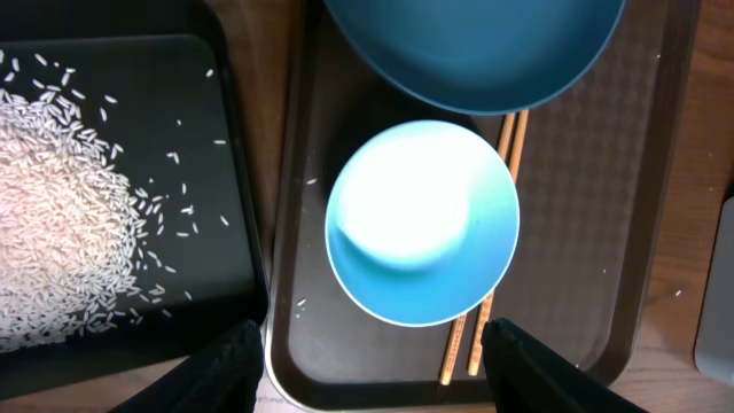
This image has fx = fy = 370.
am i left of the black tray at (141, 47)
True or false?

False

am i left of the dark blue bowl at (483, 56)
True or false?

True

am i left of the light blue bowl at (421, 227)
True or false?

True

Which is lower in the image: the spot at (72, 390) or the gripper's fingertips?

The spot at (72, 390)

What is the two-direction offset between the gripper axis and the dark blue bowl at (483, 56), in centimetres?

7.8 cm to the right, 5.3 cm up

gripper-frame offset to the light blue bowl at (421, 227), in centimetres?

3.6 cm to the right, 5.6 cm down, 15.8 cm forward

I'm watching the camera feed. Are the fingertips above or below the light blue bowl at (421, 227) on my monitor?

Below

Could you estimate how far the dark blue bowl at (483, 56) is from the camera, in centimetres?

25.4 cm

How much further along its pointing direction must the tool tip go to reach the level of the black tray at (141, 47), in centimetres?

15.5 cm

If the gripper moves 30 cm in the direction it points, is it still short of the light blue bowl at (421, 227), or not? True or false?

False

